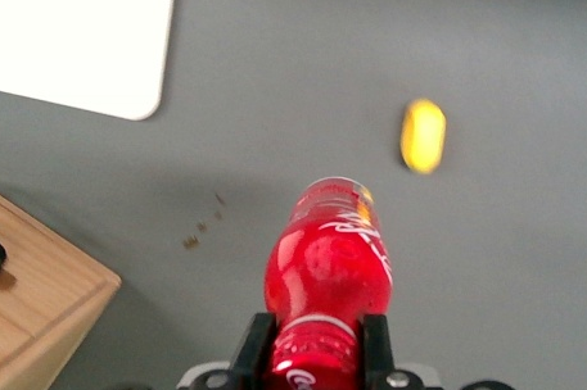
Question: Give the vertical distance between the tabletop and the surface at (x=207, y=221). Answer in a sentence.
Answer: Relative to the tabletop, the height of the surface at (x=207, y=221) is 0.0 centimeters.

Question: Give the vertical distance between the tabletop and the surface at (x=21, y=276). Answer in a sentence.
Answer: The surface at (x=21, y=276) is 10.5 centimeters above the tabletop.

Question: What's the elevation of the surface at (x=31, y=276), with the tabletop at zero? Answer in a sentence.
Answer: The surface at (x=31, y=276) is 9.7 centimeters above the tabletop.

